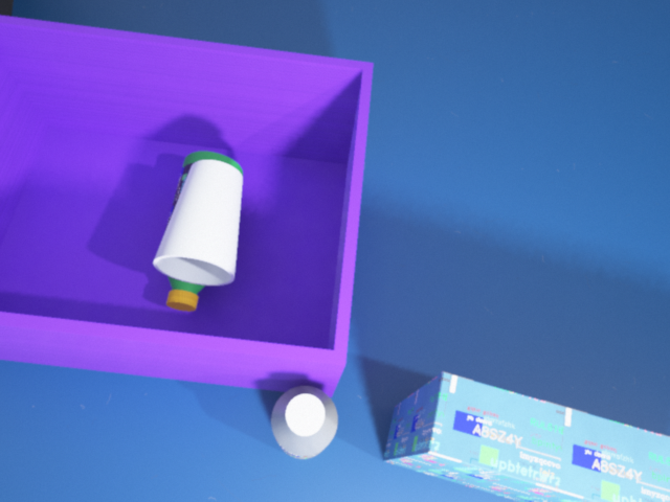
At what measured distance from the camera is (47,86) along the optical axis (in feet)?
1.861

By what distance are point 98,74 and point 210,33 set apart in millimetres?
236

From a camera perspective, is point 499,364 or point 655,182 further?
point 655,182

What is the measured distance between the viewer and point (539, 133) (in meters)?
0.694

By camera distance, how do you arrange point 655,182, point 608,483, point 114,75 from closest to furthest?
point 608,483 → point 114,75 → point 655,182

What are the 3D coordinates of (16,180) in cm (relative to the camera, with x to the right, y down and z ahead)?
(-37.0, -8.2, 58.5)

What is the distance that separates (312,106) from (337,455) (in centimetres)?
36.9

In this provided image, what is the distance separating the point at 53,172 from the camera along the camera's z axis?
615 millimetres

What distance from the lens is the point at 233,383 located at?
0.511 meters

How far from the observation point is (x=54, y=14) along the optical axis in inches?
28.47

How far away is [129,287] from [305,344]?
0.207 meters

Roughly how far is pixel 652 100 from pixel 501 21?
24.9cm

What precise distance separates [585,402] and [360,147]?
1.211 ft

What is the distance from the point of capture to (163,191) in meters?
0.614

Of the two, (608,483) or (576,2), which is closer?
(608,483)

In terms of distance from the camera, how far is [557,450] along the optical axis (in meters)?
0.338

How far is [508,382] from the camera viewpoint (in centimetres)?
55.0

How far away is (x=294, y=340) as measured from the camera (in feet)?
1.805

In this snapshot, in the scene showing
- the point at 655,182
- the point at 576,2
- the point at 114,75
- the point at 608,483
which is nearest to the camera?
the point at 608,483

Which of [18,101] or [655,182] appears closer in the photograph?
[18,101]

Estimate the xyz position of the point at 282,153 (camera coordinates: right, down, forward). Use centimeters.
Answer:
(-6.7, -12.4, 64.0)

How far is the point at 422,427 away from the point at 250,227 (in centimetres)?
32.5

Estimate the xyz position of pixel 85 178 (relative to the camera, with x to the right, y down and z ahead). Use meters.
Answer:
(-0.304, -0.089, 0.614)
